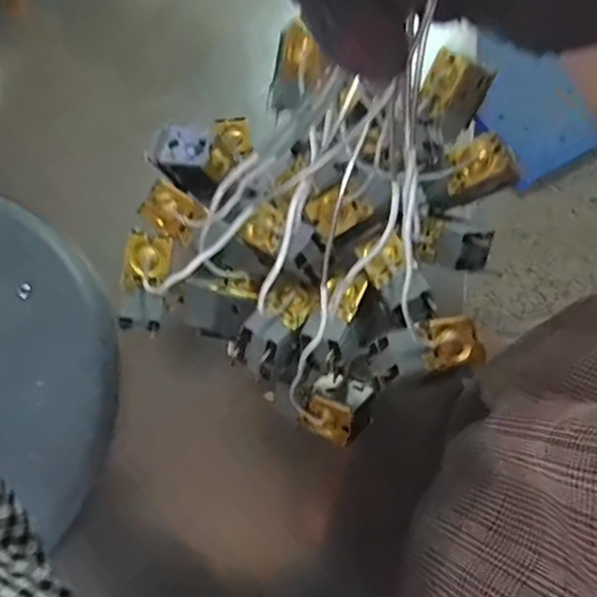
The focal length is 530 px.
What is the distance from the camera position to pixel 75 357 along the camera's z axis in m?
0.369

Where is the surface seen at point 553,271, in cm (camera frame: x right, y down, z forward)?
(67.4, -7.2, 141.2)

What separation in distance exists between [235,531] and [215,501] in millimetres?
31

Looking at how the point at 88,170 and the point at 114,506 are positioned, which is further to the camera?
the point at 88,170

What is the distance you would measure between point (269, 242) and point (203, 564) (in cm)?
30.4

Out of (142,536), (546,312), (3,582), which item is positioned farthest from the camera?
(546,312)

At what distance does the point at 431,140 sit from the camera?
0.970ft

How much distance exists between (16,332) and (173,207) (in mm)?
163

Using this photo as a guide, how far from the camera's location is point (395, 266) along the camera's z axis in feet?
0.889

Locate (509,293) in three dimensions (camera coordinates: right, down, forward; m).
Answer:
(0.559, -0.013, 1.414)

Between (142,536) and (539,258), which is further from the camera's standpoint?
(539,258)

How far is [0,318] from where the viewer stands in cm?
36.4

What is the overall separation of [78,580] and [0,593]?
224 mm

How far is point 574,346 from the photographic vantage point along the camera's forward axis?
245mm

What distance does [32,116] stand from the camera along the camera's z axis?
1.671ft

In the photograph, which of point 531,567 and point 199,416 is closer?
point 531,567

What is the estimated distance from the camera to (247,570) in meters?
0.452

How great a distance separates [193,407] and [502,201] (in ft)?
4.007

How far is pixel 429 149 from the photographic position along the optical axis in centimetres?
29.2

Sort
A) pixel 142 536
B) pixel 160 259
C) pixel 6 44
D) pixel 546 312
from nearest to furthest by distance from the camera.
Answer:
pixel 160 259, pixel 142 536, pixel 6 44, pixel 546 312

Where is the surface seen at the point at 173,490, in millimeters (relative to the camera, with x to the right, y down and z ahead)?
(-107, 164, 455)

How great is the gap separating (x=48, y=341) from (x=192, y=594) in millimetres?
237

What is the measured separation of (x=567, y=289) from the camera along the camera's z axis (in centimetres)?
141.4
